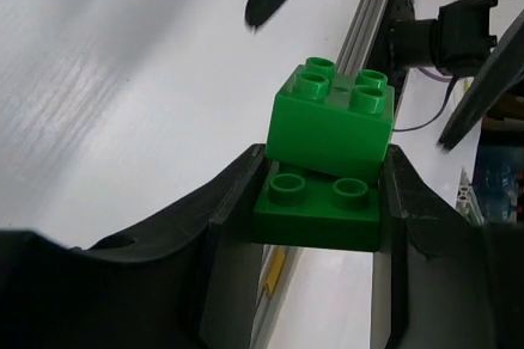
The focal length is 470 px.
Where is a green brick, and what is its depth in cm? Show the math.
Position in the image: (331, 124)
Opposite edges: (274, 103), (390, 132)
Span in the image = √((390 - 274)² + (132 - 103)²) = 120 px
True span ≈ 3.1 cm
Depth = focal length · true span / span in the image = 470 · 3.1 / 120 = 12.1 cm
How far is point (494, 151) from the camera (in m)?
4.329
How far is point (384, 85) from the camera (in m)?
0.142
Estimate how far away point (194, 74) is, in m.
0.330
